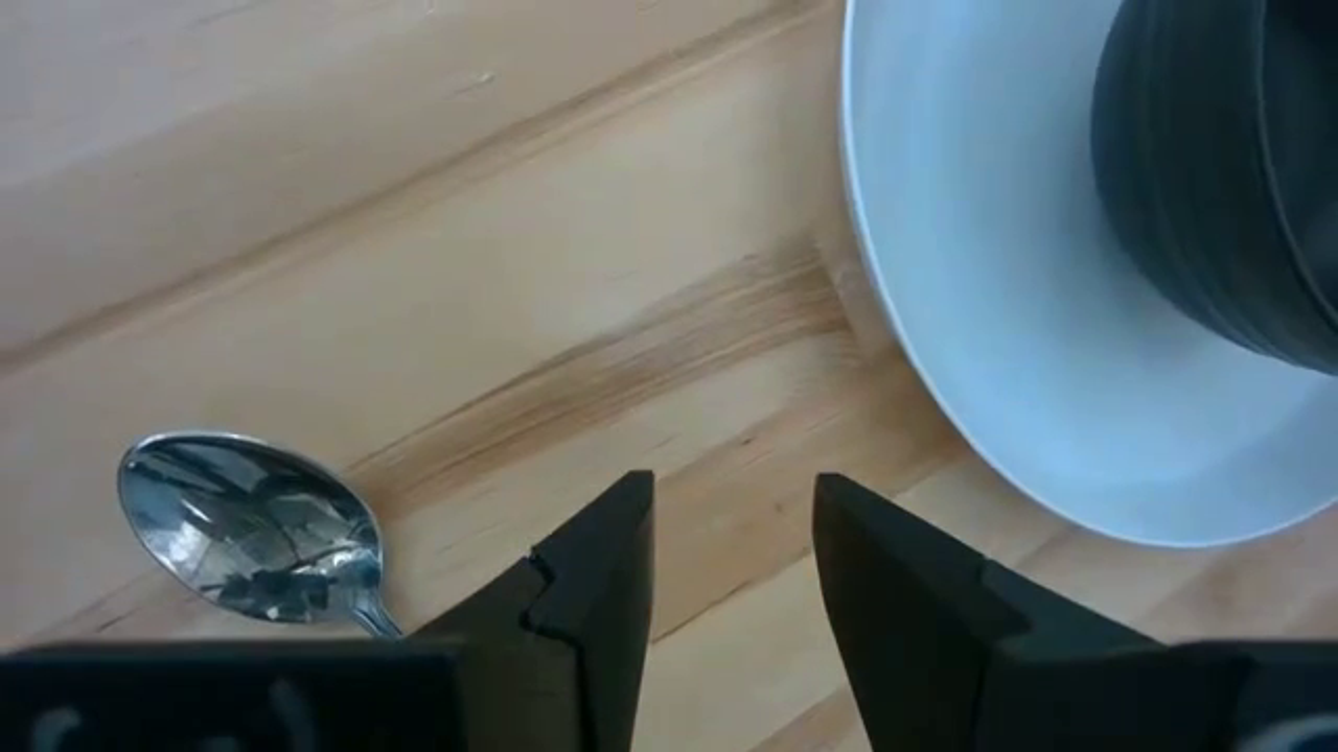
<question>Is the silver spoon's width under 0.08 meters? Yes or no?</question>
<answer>yes</answer>
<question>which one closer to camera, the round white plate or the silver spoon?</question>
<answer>the silver spoon</answer>
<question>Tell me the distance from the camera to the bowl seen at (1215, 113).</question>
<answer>0.145 meters</answer>
